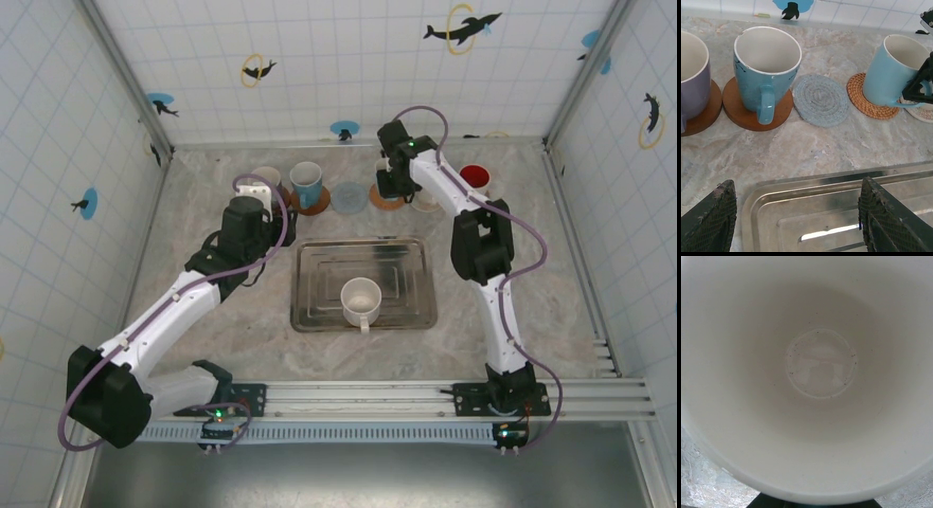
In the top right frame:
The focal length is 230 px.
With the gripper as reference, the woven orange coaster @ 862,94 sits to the right.
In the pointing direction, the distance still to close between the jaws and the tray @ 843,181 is 0.172 m.
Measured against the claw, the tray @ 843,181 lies right.
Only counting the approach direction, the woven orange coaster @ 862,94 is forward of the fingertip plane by 0.326 m.
